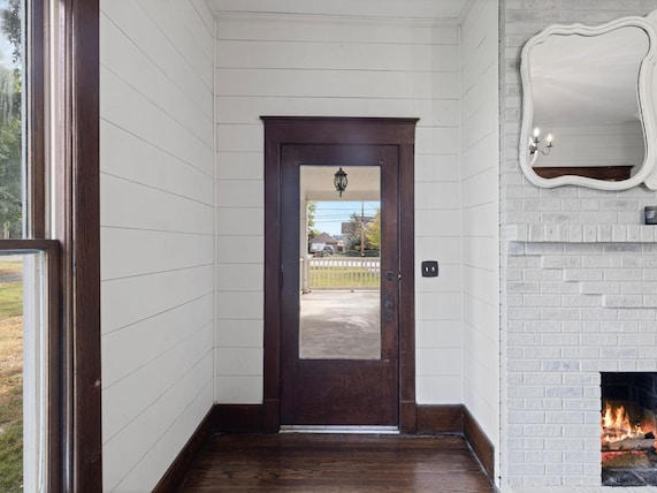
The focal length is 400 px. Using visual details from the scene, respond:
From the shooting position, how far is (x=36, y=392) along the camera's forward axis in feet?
4.21

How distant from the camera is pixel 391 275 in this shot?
113 inches

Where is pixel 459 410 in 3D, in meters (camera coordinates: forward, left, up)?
(2.78, -0.92, -1.15)

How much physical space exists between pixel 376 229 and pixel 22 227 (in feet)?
6.83

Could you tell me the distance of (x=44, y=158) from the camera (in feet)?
4.34

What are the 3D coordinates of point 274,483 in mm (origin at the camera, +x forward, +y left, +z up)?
(2252, 300, -1318)

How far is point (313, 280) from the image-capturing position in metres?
2.90

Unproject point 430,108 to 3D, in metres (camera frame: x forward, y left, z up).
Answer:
(2.83, -0.73, 0.98)

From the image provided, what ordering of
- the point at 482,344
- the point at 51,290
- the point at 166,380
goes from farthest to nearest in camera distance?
the point at 482,344
the point at 166,380
the point at 51,290

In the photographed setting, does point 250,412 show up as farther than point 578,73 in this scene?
Yes

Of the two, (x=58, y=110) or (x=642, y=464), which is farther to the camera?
(x=642, y=464)

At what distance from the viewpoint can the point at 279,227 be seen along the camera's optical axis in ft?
9.41

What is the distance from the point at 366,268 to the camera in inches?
115

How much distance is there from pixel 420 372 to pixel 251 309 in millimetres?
1278

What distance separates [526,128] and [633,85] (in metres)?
0.64

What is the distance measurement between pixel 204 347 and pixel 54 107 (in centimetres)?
171

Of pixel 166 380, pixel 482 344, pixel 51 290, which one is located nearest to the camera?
pixel 51 290

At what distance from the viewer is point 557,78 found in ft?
7.09

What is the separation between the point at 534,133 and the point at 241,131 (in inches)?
74.2

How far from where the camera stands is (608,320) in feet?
6.98

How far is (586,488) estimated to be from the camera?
2.09 metres

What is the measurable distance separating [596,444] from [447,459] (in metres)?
0.83

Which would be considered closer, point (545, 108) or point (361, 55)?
point (545, 108)
